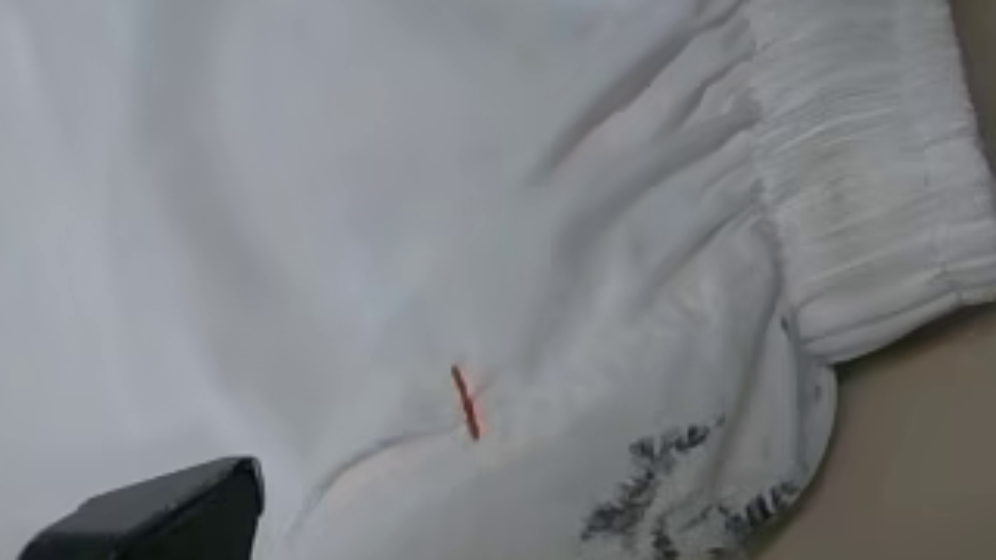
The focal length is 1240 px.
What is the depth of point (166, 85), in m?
0.21
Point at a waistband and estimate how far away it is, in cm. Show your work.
Pixel: (876, 219)
Opposite edges: (751, 33), (948, 6)
Apparent span = √((948 − 751)² + (33 − 6)²) = 199 px
Physical span ≈ 2.6 cm
Depth = focal length × physical span ÷ apparent span = 1240 × 2.6 ÷ 199 = 16.2 cm
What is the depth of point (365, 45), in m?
0.20
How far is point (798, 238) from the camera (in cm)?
15.6
